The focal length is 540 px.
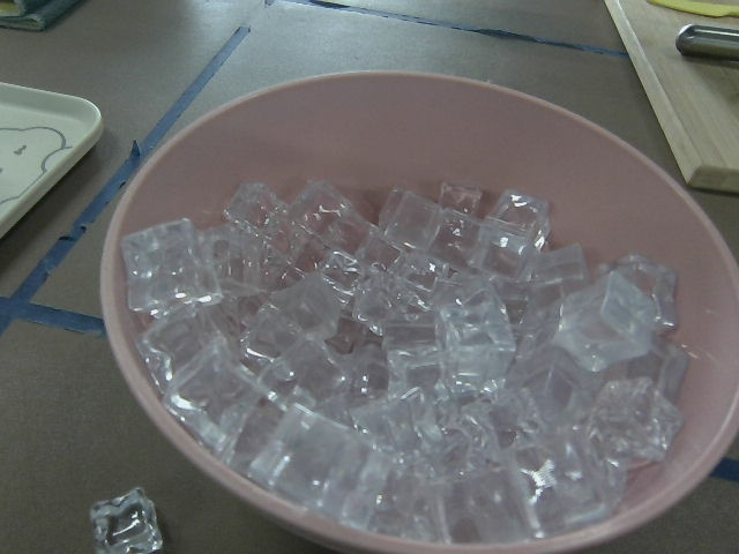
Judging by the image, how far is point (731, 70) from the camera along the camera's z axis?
1.470 ft

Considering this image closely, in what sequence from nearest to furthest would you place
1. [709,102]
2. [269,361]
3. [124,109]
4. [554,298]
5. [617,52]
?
[269,361] < [554,298] < [124,109] < [709,102] < [617,52]

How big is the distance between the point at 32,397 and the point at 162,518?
3.22 inches

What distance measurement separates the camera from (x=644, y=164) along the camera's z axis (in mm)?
207

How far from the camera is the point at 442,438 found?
0.523ft

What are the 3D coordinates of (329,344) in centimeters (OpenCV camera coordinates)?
(-1.7, 2.6, 22.1)

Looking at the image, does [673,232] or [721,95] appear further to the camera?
[721,95]

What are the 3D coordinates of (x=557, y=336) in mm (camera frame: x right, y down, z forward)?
(65, 19, 186)

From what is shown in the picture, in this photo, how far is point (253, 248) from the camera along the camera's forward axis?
0.699 ft

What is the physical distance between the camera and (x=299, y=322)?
0.675ft

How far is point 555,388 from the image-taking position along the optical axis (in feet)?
0.574

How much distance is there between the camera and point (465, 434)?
16.2 cm

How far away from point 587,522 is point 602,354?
2.33 inches

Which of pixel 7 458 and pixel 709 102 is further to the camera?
pixel 709 102

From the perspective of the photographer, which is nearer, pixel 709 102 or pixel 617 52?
pixel 709 102

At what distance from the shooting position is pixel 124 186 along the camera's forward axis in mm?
323

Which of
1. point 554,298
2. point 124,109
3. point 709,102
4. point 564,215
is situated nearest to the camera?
point 554,298

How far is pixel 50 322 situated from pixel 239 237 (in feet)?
0.383

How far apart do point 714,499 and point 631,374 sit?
0.098 m

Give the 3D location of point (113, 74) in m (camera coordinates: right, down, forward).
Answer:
(-0.193, -0.155, 0.404)

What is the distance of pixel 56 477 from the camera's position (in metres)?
0.208

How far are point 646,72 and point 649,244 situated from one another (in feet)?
1.033

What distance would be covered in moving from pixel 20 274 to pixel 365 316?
7.25 inches
